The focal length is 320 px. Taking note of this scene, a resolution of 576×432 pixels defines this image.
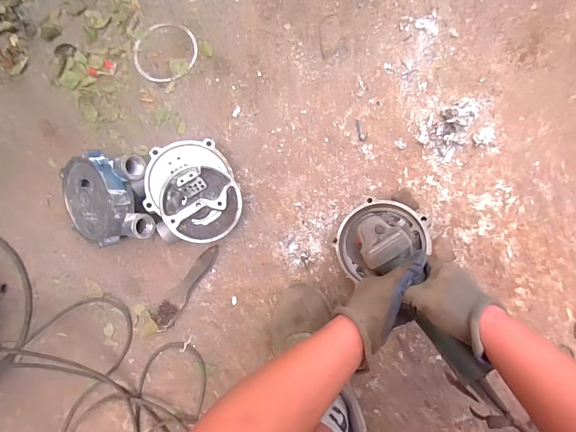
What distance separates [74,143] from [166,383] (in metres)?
0.544

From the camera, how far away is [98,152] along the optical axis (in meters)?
0.590

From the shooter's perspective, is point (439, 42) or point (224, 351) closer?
point (224, 351)

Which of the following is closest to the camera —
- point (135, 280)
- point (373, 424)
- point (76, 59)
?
point (373, 424)

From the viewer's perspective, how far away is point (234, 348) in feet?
2.084

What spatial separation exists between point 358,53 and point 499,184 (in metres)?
0.408

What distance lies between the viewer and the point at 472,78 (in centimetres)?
70.3

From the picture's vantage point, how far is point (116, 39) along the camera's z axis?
75.1 cm

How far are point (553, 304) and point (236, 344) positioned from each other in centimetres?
61.0

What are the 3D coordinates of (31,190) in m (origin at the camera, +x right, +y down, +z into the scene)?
(-0.553, -0.055, 0.700)

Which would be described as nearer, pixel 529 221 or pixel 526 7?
pixel 529 221

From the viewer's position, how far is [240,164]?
69.1 cm

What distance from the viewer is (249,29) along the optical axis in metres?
0.743

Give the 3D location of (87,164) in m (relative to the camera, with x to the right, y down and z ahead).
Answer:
(-0.362, -0.093, 0.585)

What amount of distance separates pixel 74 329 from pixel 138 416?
0.217m

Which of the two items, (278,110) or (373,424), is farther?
(278,110)

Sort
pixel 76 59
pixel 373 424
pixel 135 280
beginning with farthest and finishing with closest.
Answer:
pixel 76 59 → pixel 135 280 → pixel 373 424

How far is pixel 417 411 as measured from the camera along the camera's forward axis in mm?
599

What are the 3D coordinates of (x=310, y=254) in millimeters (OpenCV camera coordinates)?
(45, 78, 655)

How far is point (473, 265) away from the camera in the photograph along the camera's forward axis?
25.06 inches

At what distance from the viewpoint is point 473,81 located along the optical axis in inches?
27.65

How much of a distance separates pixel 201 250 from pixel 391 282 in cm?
38.8

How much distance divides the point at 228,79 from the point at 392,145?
15.26 inches
